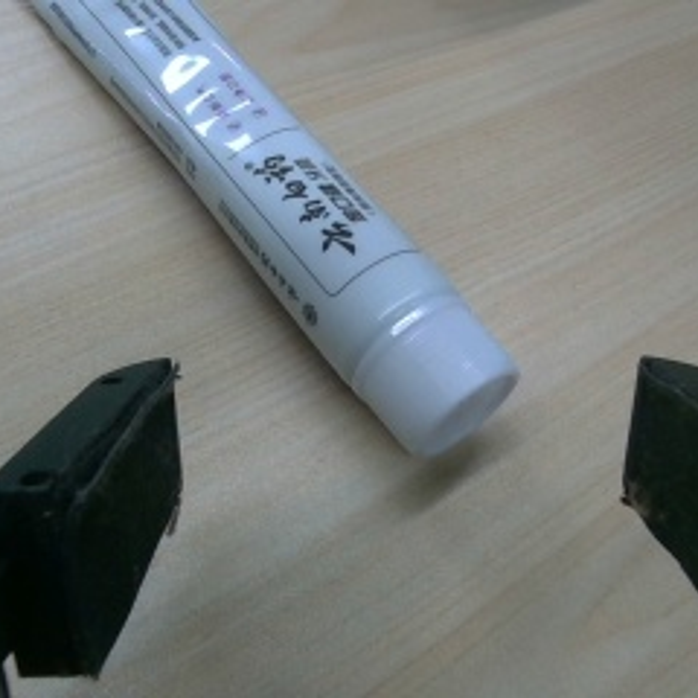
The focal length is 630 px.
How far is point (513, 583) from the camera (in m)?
0.124
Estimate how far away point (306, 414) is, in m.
0.137
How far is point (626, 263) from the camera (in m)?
0.168
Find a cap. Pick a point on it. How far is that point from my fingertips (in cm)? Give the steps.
Where the fingertips would meet: at (408, 391), depth ≈ 11.4 cm
Cap: at (446, 399), depth ≈ 11.5 cm
Forward = object depth - fingertip depth = 11.5 - 11.4 = 0.1 cm
Right of the fingertips ≈ 0.7 cm
Down from the fingertips ≈ 0.2 cm
Distance = sqrt(forward^2 + right^2 + down^2) = sqrt(0.1^2 + 0.7^2 + 0.2^2) = 0.7 cm
